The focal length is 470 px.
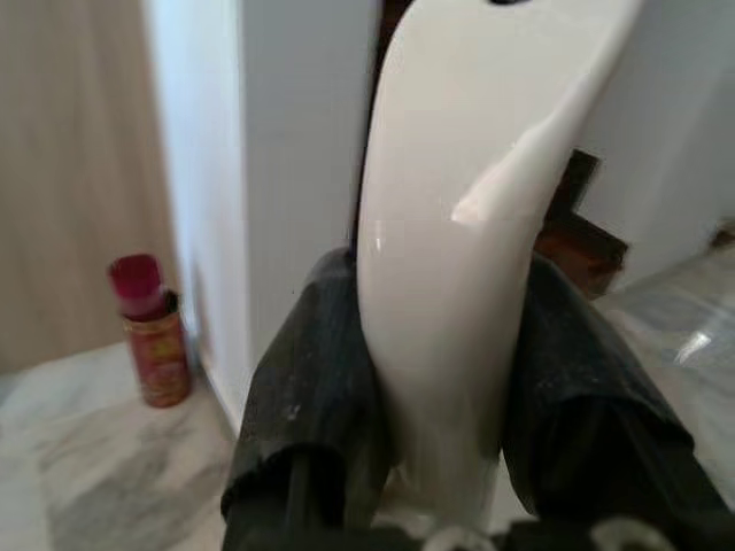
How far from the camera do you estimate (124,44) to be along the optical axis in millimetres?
757

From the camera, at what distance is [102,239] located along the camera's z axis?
0.894m

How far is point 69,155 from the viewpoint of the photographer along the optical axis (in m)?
0.795

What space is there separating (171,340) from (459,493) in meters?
0.856

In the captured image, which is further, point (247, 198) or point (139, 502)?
point (139, 502)

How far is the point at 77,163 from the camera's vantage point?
805 mm

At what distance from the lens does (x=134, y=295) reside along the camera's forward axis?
78.2 centimetres

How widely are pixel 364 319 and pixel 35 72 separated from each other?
91.0 cm

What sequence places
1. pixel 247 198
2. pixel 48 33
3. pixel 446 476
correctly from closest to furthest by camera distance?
pixel 446 476 → pixel 247 198 → pixel 48 33

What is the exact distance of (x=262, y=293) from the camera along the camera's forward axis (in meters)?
0.592

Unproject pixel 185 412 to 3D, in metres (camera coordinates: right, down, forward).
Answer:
(-0.368, 0.284, 0.934)

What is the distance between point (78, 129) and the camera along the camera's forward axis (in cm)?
78.2

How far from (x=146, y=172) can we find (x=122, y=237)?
5.72 inches

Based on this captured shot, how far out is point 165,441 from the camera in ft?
2.886

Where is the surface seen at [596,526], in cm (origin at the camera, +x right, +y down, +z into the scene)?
(4.4, 4.9, 9.0)

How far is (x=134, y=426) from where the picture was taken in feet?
2.941

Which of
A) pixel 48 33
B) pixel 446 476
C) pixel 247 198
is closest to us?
pixel 446 476

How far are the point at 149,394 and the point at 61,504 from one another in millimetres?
216

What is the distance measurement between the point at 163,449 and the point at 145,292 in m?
0.307

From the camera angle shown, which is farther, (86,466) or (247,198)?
(86,466)

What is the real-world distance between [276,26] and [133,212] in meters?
0.626

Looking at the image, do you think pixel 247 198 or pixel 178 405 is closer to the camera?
pixel 247 198

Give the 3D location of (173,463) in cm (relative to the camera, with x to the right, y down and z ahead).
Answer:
(-35.5, 35.0, 84.8)
